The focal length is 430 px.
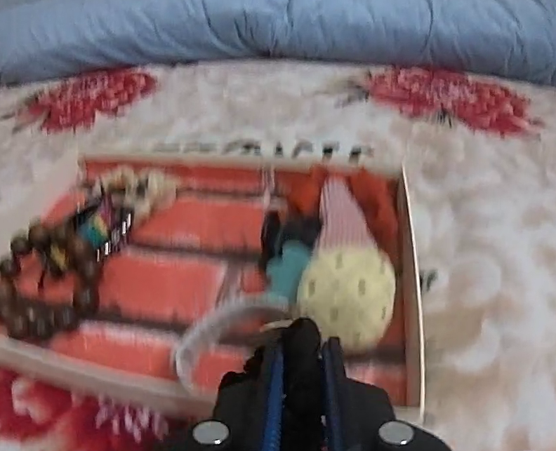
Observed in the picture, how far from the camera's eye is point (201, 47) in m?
0.733

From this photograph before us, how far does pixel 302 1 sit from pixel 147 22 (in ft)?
0.947

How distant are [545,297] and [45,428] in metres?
0.345

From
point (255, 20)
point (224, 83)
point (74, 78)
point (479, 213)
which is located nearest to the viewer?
point (479, 213)

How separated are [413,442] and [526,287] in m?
0.255

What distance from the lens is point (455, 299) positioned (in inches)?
10.99

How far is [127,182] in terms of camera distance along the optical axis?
380 millimetres

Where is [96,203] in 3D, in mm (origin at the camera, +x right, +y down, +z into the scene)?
(-144, -18, 321)

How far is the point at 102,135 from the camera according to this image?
526mm

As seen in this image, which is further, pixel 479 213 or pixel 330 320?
pixel 479 213

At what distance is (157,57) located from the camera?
74.7cm

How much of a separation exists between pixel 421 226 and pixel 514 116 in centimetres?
30.8

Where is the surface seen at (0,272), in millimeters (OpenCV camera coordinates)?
(-210, 34, 276)

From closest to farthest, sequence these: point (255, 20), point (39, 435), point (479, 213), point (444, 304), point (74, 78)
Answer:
point (39, 435) < point (444, 304) < point (479, 213) < point (255, 20) < point (74, 78)

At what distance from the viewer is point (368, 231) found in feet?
0.936

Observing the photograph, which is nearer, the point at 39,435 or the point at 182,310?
the point at 39,435

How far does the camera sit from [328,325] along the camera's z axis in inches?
9.24

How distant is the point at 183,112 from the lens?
55.9cm

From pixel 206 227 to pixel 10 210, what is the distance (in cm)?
18.0

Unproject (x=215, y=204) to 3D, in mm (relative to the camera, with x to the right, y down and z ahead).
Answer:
(-55, -19, 382)

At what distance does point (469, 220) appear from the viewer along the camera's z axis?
33.8 cm

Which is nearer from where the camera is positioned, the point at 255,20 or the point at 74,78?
the point at 255,20

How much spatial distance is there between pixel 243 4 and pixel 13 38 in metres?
0.525
